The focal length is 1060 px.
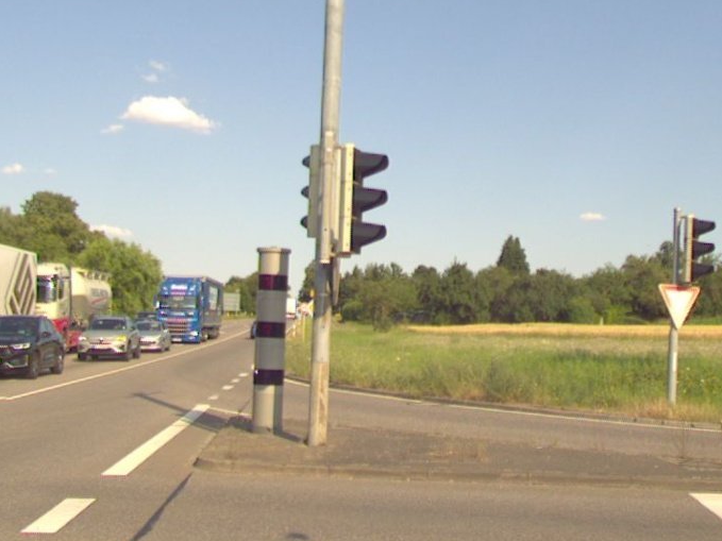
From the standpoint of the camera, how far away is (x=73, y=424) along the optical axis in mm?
16750

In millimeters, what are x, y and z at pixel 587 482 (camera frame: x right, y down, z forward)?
(2198, 2002, 10232)

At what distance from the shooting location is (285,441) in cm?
1360

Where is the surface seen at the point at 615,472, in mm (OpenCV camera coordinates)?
(2625, 2030, 10863)

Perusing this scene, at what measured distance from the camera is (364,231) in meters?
11.2

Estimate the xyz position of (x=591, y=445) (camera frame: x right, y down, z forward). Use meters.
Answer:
(3.21, 2.38, 14.64)

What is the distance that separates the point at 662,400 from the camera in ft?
63.7

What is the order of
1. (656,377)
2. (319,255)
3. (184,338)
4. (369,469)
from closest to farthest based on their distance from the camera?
(369,469), (319,255), (656,377), (184,338)

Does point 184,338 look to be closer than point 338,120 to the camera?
No

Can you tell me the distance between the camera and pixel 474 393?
838 inches

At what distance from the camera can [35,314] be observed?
42408mm

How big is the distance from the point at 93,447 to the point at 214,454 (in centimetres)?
231

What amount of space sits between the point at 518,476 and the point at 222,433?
630 cm

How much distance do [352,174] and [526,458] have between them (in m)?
3.77

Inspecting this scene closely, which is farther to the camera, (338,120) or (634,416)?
(634,416)

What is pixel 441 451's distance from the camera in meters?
12.8

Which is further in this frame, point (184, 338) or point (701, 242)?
point (184, 338)

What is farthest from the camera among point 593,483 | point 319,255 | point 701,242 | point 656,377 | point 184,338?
point 184,338

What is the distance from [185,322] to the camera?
62.1 m

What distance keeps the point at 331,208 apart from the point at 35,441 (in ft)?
17.3

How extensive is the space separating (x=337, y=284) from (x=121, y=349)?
91.8 feet

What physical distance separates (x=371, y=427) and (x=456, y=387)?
5.06 m

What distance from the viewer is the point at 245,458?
11537mm
